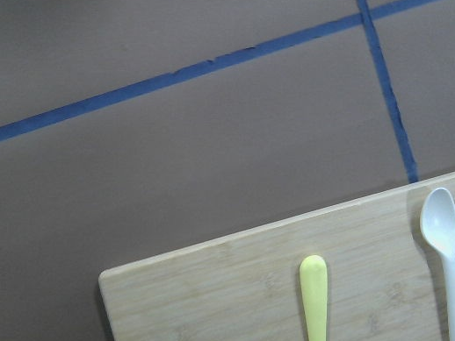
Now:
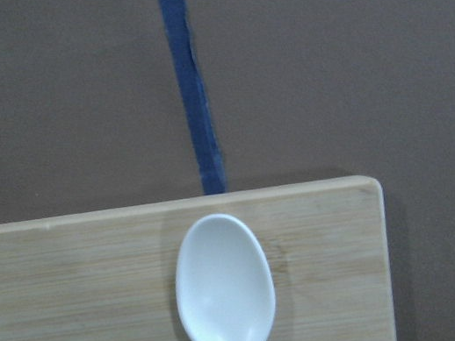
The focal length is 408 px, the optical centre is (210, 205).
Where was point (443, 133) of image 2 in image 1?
out of view
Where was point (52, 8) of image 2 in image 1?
[339, 105]
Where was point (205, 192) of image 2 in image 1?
[410, 182]
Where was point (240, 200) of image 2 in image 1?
[435, 182]
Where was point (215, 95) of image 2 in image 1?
[410, 137]
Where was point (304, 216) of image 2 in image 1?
out of view
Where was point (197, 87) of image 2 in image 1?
[402, 135]
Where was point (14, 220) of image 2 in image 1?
[328, 205]
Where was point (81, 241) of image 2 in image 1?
[373, 208]
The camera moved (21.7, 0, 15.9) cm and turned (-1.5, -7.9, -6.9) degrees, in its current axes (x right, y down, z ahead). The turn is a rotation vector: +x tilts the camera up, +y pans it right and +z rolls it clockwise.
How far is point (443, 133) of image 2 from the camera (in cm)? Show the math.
In image 1: out of view, so can't triangulate
Depth ~ 15.6 cm
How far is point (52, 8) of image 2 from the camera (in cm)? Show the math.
In image 1: (339, 105)
Lens distortion: small
Without the rotation = (339, 105) rotated by (1.5, 7.9, 6.9) degrees = (418, 108)
Disparity in x = 418 - 52 = 366 px
Pixels from centre = 418 - 210 = 208 px
Depth = (focal length * move right - pixels from centre * move ahead) / disparity = (408 * 21.7 - 208 * 15.9) / 366 = (8853.6 - 3307.2) / 366 = 5546.4 / 366 = 15.2 cm
